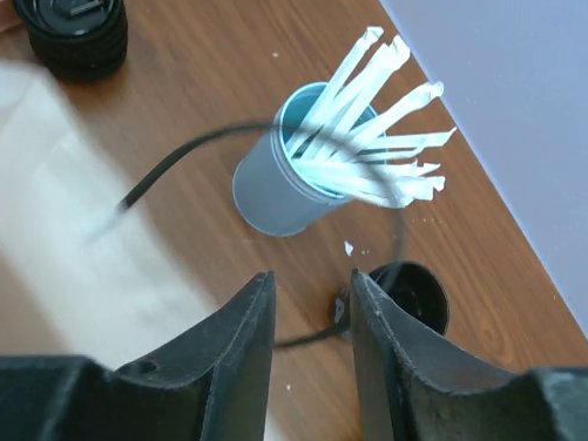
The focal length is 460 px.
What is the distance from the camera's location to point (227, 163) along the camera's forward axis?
52.5 centimetres

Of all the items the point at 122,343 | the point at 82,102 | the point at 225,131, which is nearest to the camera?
the point at 122,343

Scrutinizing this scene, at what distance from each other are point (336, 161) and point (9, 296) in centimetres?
31.8

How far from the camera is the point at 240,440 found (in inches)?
3.25

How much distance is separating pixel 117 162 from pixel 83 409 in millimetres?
482

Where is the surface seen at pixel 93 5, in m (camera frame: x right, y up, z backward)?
(-0.184, 0.198, -0.431)

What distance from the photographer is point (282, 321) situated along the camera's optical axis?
50.3cm

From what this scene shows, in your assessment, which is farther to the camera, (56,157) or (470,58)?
(470,58)

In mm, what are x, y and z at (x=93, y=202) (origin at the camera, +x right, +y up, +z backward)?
(-198, 18, -464)

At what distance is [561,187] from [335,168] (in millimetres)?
366

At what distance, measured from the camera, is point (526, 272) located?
2.145 ft

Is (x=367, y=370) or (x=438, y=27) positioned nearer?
(x=367, y=370)

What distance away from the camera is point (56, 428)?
32mm

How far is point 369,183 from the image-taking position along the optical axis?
0.379 m

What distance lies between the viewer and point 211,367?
2.93 inches

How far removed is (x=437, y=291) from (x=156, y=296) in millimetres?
278

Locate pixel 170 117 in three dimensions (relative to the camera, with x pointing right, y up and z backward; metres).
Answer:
(-0.135, 0.113, -0.515)

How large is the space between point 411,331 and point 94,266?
417 millimetres

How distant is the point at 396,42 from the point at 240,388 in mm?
356

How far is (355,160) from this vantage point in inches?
16.67

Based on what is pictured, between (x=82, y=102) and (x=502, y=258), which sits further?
(x=502, y=258)

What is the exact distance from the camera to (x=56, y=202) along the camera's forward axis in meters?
0.453

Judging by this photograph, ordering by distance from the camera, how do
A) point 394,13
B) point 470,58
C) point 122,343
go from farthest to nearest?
point 394,13 > point 470,58 > point 122,343
